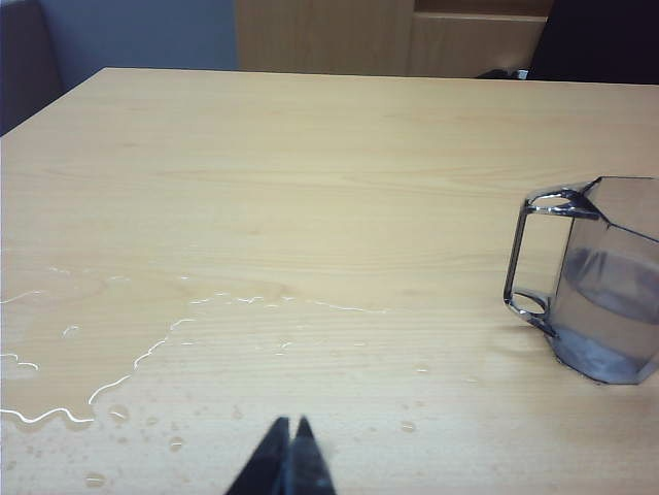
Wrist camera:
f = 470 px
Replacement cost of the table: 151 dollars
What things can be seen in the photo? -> A clear mug with liquid in it, a wooden table with spilled liquid, a dark gripper tip, and parts of a blue wall and wooden furniture behind.
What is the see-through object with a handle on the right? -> A clear mug
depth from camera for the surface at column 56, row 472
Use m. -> 0.223
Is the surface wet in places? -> Yes, it is.
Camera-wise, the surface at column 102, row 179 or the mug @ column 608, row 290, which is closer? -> mug @ column 608, row 290
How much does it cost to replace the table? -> Replacing the table costs 151 dollars.
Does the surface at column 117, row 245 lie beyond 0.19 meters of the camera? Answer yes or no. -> yes
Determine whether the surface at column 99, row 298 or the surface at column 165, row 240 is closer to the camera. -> surface at column 99, row 298
